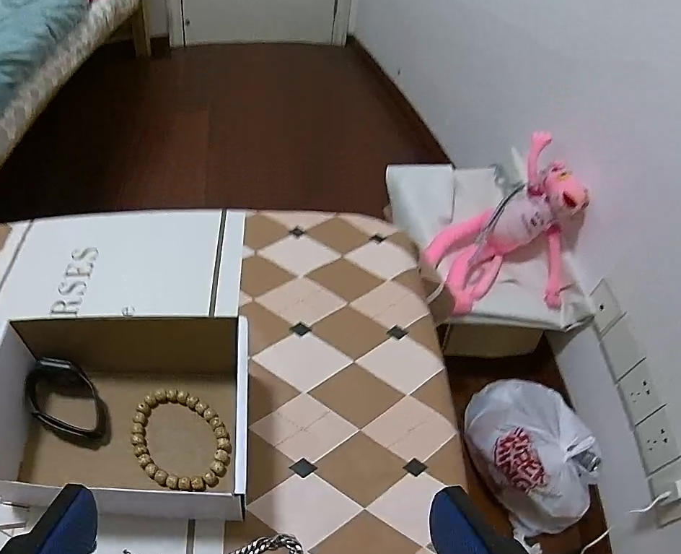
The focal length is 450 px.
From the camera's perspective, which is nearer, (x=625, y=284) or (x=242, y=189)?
(x=625, y=284)

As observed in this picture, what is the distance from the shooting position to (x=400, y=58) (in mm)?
1646

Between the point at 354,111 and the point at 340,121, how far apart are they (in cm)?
12.6

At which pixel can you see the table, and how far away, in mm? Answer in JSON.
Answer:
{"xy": [338, 383], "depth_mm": 341}

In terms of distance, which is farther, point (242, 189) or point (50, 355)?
point (242, 189)

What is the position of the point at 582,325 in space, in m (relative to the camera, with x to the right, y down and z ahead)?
(0.487, 0.071, 0.793)

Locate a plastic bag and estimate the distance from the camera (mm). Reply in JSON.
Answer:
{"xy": [529, 448], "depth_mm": 606}

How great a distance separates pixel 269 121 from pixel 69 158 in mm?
701

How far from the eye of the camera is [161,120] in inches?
57.69

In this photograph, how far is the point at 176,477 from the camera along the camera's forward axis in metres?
0.26

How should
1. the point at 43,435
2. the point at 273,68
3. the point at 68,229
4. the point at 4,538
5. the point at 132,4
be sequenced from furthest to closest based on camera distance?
the point at 273,68 > the point at 132,4 > the point at 68,229 > the point at 43,435 > the point at 4,538

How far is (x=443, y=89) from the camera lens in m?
1.33

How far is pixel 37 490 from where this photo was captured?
18.8cm

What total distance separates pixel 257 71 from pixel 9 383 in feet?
6.26

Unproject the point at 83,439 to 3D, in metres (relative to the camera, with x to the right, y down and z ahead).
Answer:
(-0.186, 0.114, 0.268)

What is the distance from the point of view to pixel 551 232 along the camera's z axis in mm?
813

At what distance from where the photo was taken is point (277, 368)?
341 mm

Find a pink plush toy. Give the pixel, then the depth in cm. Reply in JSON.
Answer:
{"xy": [519, 224], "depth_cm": 82.5}

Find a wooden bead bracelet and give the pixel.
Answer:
[181, 427]

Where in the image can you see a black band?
(68, 408)

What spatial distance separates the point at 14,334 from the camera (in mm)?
255

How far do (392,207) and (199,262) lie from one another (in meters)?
0.64
